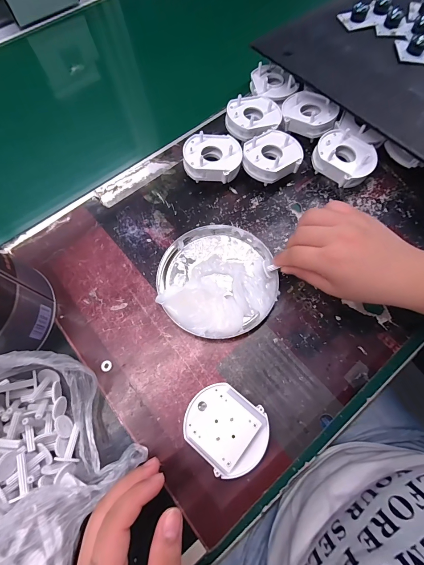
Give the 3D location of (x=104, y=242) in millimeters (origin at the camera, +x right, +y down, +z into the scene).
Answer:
(-129, -48, 337)

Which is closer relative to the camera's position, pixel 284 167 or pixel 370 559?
pixel 370 559

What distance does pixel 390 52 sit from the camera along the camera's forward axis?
1.229ft

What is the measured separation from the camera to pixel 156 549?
0.574ft

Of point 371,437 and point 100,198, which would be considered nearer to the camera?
point 100,198

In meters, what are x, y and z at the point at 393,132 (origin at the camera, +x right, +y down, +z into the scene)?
(0.203, -0.168, 0.314)

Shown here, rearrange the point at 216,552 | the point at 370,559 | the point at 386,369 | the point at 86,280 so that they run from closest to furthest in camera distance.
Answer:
1. the point at 370,559
2. the point at 216,552
3. the point at 386,369
4. the point at 86,280

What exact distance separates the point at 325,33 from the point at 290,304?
39.6 cm

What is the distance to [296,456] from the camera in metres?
0.25

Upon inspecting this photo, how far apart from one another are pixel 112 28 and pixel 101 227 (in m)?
0.59

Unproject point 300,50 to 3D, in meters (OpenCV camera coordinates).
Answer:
(0.118, -0.310, 0.375)

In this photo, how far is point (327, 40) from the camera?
39.1cm

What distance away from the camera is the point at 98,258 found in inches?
12.98

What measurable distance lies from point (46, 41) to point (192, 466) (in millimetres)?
761

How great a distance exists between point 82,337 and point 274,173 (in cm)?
28.0

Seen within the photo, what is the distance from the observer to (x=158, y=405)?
0.890 feet

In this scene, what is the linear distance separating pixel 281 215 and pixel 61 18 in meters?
0.59

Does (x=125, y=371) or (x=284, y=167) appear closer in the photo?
(x=125, y=371)

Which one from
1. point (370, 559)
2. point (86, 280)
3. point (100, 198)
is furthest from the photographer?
point (100, 198)

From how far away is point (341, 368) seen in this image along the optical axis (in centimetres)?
27.6

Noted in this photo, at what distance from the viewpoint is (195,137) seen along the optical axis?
1.140 feet

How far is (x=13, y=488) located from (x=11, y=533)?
0.03 metres

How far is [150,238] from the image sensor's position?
13.29 inches
